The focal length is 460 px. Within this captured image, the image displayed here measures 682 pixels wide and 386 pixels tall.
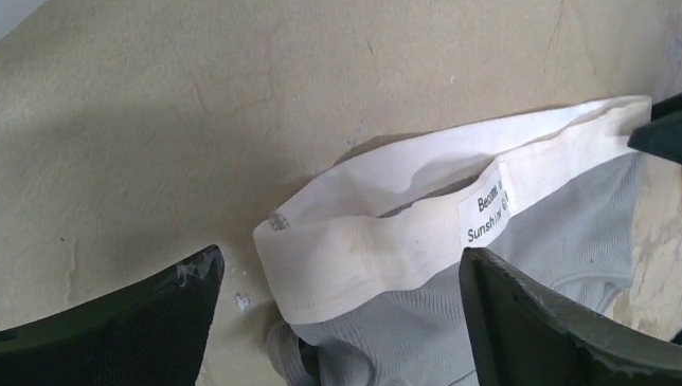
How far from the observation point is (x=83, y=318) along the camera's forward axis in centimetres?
9.0

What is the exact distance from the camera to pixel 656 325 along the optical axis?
0.403 meters

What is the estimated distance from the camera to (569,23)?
0.250 m

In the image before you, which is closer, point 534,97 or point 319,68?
point 319,68

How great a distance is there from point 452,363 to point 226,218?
153mm

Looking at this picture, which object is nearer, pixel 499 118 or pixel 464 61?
pixel 464 61

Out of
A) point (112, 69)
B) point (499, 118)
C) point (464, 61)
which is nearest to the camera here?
point (112, 69)

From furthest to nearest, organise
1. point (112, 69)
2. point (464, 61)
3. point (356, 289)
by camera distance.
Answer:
point (464, 61)
point (356, 289)
point (112, 69)

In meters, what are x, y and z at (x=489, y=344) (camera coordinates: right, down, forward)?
(0.043, 0.044, 0.130)

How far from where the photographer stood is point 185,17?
15.3cm

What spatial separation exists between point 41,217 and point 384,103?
13.2 centimetres

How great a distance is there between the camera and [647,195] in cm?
34.0

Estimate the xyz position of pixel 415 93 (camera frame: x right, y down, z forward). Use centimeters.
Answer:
(3.5, -4.6, 20.7)

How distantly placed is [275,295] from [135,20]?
4.01 inches

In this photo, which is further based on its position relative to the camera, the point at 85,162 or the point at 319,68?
the point at 319,68

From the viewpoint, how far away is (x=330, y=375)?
0.177 metres

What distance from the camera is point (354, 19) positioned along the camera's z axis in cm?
18.3

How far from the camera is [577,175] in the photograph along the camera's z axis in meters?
0.277

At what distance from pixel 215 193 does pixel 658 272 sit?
39.4cm

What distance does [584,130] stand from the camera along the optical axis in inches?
10.65

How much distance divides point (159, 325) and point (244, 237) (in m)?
0.074

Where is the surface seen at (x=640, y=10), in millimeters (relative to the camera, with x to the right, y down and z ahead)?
(199, -122, 283)

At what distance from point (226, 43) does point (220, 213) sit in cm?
6.1
